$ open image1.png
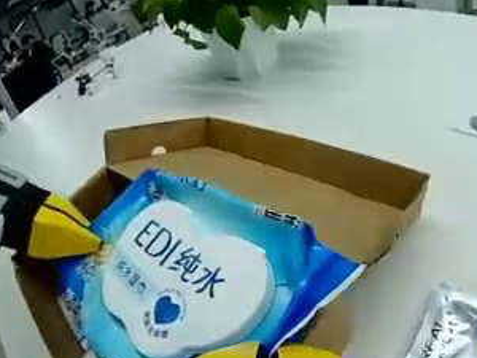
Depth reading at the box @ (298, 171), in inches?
14.2 inches

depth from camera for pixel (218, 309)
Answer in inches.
5.1 inches

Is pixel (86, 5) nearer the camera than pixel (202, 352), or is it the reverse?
Pixel (202, 352)

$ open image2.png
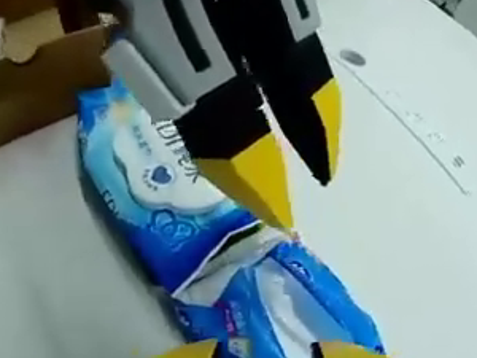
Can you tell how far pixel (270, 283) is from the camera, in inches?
7.2 inches

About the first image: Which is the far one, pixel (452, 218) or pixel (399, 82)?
Pixel (399, 82)

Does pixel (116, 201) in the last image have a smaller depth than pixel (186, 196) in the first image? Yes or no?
No

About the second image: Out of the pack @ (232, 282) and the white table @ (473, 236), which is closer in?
The pack

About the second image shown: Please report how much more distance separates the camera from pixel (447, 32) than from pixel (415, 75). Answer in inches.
6.9 inches

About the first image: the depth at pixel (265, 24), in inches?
20.7 inches

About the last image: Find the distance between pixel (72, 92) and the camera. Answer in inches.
11.4 inches

